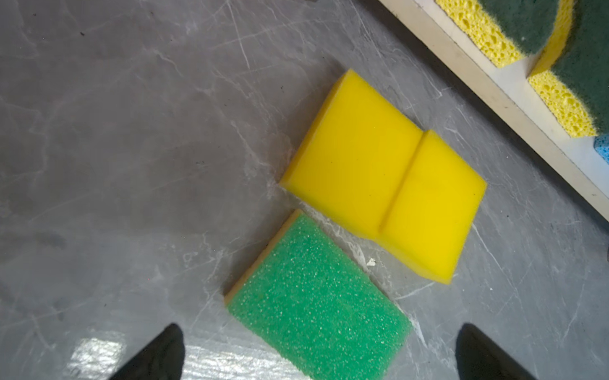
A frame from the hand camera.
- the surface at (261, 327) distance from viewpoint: 16.6 cm
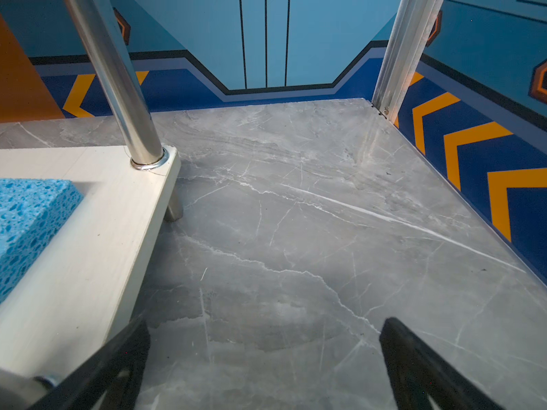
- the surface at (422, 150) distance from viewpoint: 39.7 cm
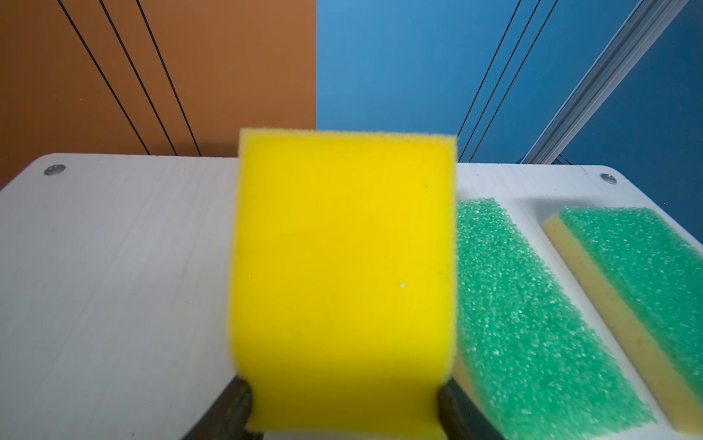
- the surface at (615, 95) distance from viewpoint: 50.4 cm
